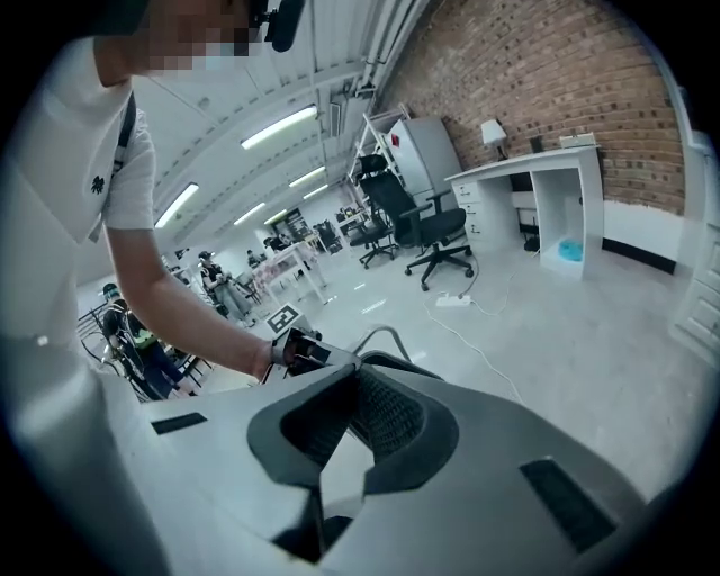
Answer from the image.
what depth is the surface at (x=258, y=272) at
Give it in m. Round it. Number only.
1.7
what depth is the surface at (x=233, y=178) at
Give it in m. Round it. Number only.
2.7
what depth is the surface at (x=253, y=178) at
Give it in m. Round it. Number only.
3.0
